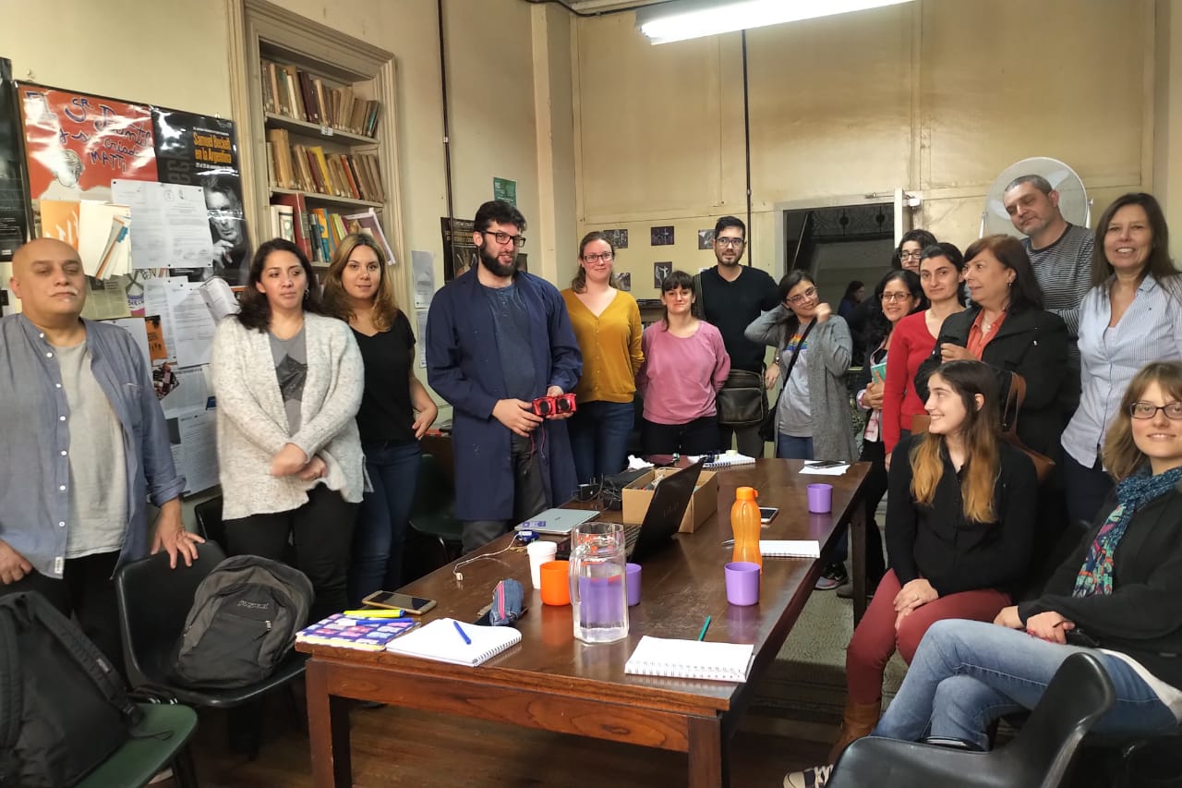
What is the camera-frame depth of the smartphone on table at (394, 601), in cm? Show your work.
Edge pixels: (364, 597), (431, 609)
Real span across the view ≈ 14.3 cm
Span in the image = √((431 - 364)² + (609 - 597)²) = 68 px
Focal length ≈ 850 px
Distance = focal length · real span / span in the image = 850 · 14.3 / 68 = 178.8 cm
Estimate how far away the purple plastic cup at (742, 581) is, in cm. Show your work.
Edge pixels: (742, 561), (742, 606)
Real span across the view ≈ 9.1 cm
Span in the image = 606 - 561 = 45 px
Distance = focal length · real span / span in the image = 850 · 9.1 / 45 = 171.9 cm
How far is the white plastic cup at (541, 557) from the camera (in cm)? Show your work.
Edge pixels: (538, 540), (538, 590)
Real span across the view ≈ 11.1 cm
Span in the image = 590 - 540 = 50 px
Distance = focal length · real span / span in the image = 850 · 11.1 / 50 = 188.7 cm
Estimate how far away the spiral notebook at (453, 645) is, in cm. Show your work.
Edge pixels: (386, 650), (521, 634)
Real span across the view ≈ 24.8 cm
Span in the image = √((521 - 386)² + (650 - 634)²) = 136 px
Distance = focal length · real span / span in the image = 850 · 24.8 / 136 = 155.0 cm
